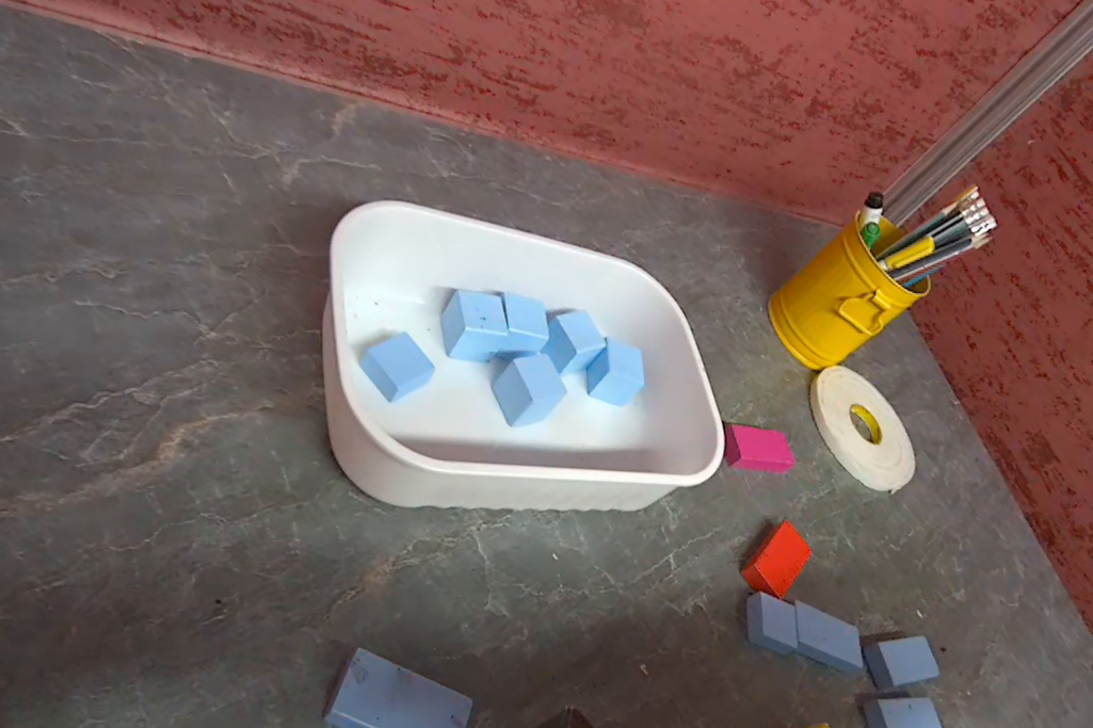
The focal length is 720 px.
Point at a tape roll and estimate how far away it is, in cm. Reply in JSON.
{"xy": [852, 404], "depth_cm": 68.4}
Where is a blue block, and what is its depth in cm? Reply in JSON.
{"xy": [389, 707], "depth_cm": 32.1}
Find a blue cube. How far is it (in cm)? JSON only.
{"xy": [525, 387], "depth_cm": 43.7}
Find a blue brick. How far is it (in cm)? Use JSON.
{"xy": [397, 365], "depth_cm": 41.3}
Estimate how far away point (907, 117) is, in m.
0.818
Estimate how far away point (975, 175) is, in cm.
87.1
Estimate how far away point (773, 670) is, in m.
0.476
